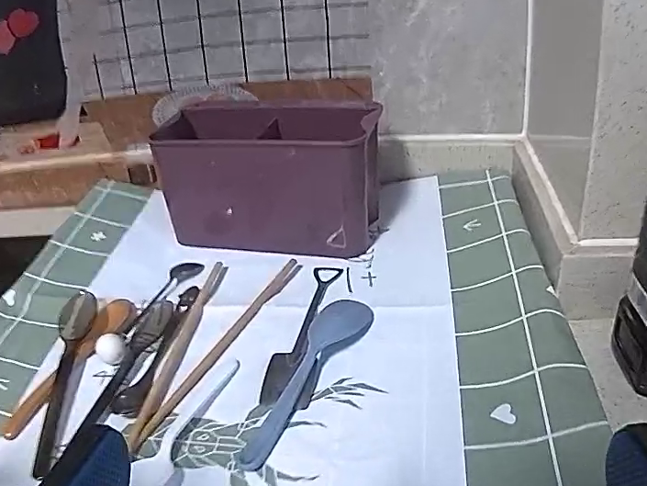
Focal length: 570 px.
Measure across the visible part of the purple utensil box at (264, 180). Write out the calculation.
Physical size: about 13.4 cm
Opposite edges: (262, 251), (267, 102)
Apparent size = sqrt((267 - 262)^2 + (251 - 102)^2) = 149 px
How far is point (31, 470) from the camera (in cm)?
28.7
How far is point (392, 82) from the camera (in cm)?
51.4
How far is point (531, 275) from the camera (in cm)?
39.4
